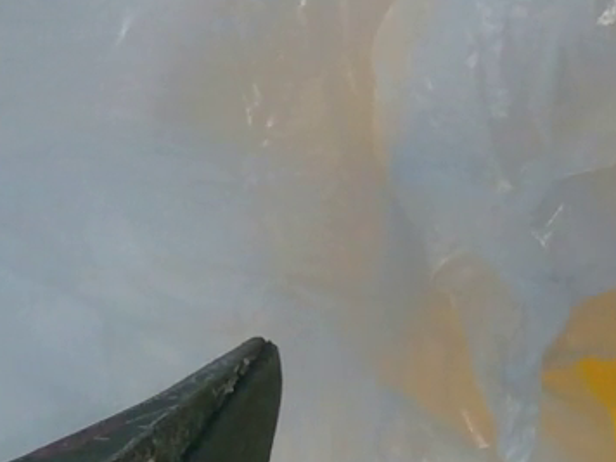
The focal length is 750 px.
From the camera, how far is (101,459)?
0.296 feet

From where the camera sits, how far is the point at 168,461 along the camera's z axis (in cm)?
9.8

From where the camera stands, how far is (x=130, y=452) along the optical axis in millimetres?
92

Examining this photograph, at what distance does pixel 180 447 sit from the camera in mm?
103

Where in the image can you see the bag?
[258, 137]
